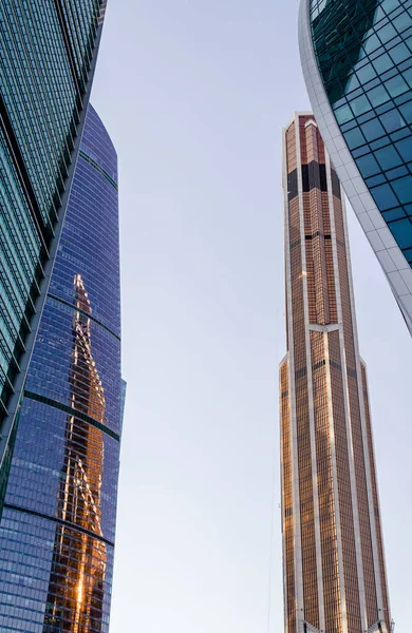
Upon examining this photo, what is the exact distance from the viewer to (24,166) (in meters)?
67.7

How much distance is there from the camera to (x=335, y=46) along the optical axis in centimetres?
5738

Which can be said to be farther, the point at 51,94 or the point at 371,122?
the point at 51,94

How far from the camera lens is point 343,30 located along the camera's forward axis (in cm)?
5697

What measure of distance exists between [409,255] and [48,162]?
1633 inches

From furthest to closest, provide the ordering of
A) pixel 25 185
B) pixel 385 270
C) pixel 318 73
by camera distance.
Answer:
1. pixel 25 185
2. pixel 318 73
3. pixel 385 270

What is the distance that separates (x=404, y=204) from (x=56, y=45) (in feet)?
155

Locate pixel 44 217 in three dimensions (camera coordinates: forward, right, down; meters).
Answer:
(74.38, -15.49, -9.50)

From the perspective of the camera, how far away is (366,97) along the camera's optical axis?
52281 millimetres

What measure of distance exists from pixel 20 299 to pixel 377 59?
117 ft

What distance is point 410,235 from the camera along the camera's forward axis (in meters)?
46.4

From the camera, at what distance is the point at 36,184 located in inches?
2798

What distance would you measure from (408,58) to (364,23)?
5901 mm

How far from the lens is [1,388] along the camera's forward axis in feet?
204

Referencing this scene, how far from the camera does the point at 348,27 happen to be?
56344 mm

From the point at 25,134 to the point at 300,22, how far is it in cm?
2541

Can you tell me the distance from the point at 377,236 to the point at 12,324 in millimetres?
32757

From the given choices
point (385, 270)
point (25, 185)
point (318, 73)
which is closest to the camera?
point (385, 270)

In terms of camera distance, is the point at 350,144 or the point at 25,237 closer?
the point at 350,144

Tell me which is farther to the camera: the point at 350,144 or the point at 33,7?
the point at 33,7

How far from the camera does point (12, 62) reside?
6644 cm

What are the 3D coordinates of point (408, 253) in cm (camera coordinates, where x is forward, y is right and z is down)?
(4616, 1207, -375)

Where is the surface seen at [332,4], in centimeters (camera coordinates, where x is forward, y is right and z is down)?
(5991, 978, -2418)
